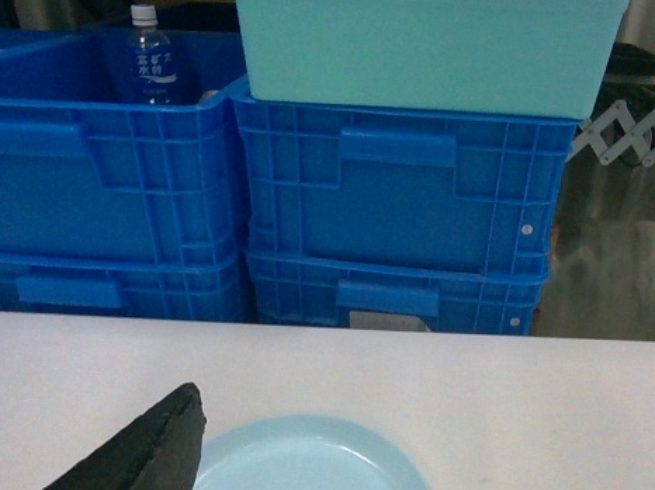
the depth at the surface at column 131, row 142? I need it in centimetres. about 51.4 centimetres
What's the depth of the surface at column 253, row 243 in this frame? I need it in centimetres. about 59.0 centimetres
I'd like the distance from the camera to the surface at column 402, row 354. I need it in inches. about 20.6 inches
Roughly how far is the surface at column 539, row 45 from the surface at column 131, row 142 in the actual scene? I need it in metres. about 0.353 metres
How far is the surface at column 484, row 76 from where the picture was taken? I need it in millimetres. about 469 millimetres
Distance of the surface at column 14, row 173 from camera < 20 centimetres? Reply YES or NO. NO
